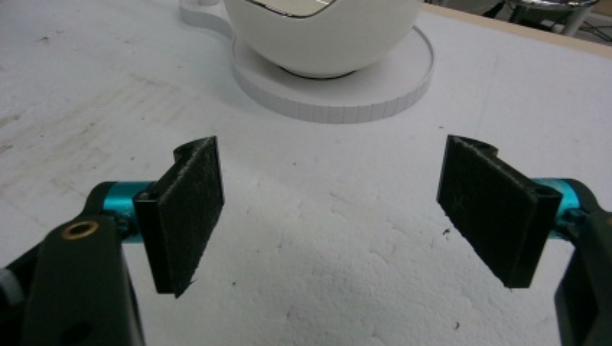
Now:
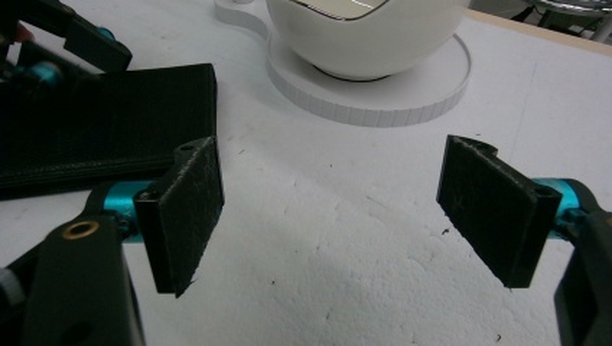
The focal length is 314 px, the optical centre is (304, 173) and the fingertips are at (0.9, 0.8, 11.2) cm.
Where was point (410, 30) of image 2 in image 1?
[366, 25]
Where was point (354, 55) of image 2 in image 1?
[315, 53]
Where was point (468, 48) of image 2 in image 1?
[429, 40]
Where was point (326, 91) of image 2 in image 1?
[290, 90]
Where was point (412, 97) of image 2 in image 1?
[375, 92]
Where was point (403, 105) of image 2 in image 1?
[367, 101]
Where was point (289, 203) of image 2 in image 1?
[251, 204]
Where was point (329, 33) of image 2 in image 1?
[289, 33]
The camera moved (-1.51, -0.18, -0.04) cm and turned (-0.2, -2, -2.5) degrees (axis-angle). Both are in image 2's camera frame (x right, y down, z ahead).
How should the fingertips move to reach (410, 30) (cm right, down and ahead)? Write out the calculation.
Same point in image 1: (366, 25)
Lens distortion: small
Without the rotation = (366, 25) rotated by (0.2, 2, 2.5) degrees = (384, 26)
Shift in x = 384 - 410 = -26 px
Pixels from centre = 384 - 304 = 80 px
Depth = (focal length * move right - pixels from centre * move ahead) / shift = (314 * (-1.51) - 80 * (-0.04)) / (-26) = (-474.14 - (-3.2)) / (-26) = -470.94 / (-26) = 18.1 cm
Right of the camera = (x - centre x) * depth / focal length = (410 - 304) * 18.1 / 314 = 6.1 cm
Down from the camera = (y - centre y) * depth / focal length = (30 - 173) * 18.1 / 314 = -8.2 cm
From the fingertips = (right, down, depth) - fingertips = (6.1, -8.2, 18.1) - (0.9, 0.8, 11.2) = (5.2, -9.0, 6.9) cm
Between the fingers? no
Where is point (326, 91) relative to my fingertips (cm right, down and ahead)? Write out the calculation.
Same point in image 1: (290, 90)
Lens distortion: small
Without the rotation = (290, 90) rotated by (0.2, 2, 2.5) degrees = (305, 89)
Shift in x = 305 - 326 = -21 px
Pixels from centre = 305 - 304 = 1 px
Depth = (focal length * move right - pixels from centre * move ahead) / shift = (314 * (-1.51) - 1 * (-0.04)) / (-21) = (-474.14 - (-0.04)) / (-21) = -474.1 / (-21) = 22.6 cm
Right of the camera = (x - centre x) * depth / focal length = (326 - 304) * 22.6 / 314 = 1.6 cm
Down from the camera = (y - centre y) * depth / focal length = (91 - 173) * 22.6 / 314 = -5.9 cm
From the fingertips = (right, down, depth) - fingertips = (1.6, -5.9, 22.6) - (0.9, 0.8, 11.2) = (0.7, -6.7, 11.4) cm
Between the fingers? no
